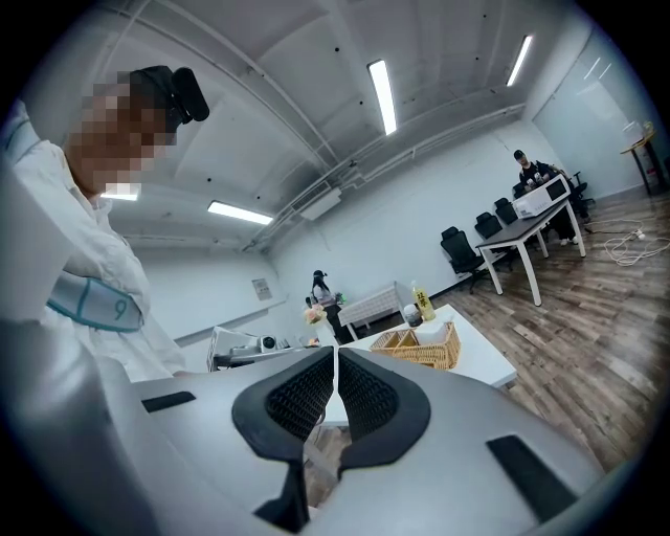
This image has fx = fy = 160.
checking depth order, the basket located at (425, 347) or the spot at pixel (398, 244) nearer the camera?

The basket located at (425, 347)

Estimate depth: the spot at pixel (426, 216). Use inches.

109.0 in

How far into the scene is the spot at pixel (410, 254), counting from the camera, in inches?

115.6 in

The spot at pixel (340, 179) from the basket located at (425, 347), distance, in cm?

311.1 cm

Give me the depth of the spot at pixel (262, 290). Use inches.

137.1 in

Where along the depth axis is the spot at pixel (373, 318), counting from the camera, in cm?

327.5 cm

